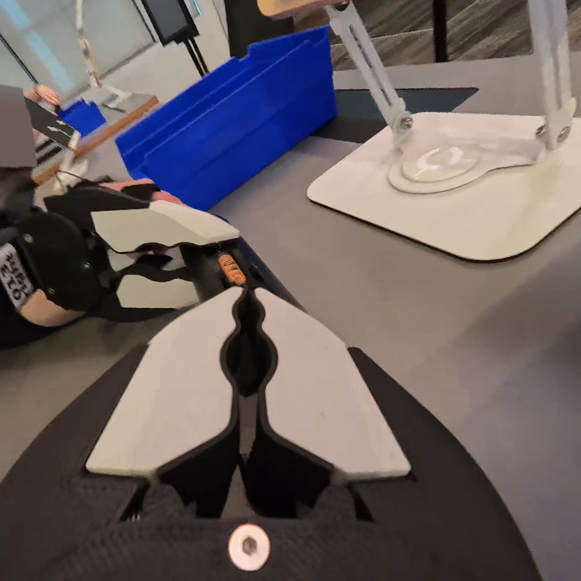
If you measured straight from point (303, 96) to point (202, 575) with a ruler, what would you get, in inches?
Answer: ~20.2 inches
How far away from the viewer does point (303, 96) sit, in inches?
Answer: ~18.3 inches
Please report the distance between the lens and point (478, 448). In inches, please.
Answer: ~6.6 inches
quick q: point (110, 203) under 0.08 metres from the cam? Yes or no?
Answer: No
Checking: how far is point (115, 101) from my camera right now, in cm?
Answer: ~214.7 centimetres
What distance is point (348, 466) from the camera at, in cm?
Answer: ~6.4 centimetres
